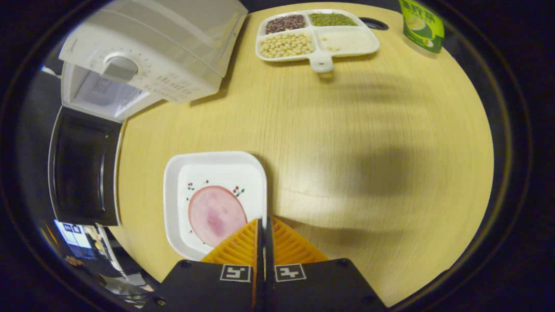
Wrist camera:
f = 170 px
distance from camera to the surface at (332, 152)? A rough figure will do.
Estimated at 132 mm.

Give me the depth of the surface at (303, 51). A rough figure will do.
Approximately 139 mm.

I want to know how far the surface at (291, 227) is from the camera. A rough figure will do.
I'd estimate 132 mm.

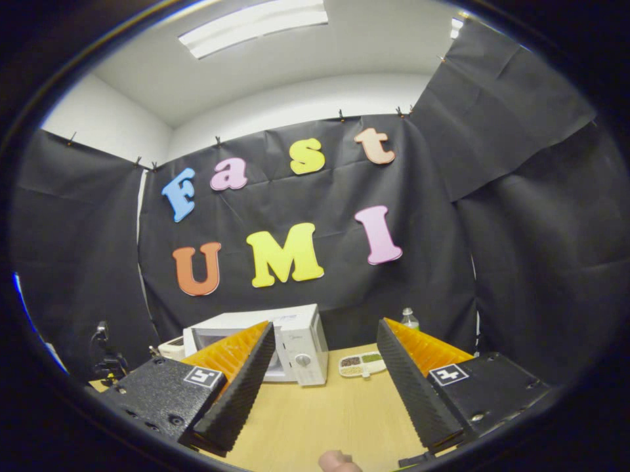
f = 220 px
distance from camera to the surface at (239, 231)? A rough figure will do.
Estimated at 1005 mm.

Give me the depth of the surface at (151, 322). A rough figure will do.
Approximately 830 mm.

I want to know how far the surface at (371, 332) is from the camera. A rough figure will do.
I'd estimate 812 mm.

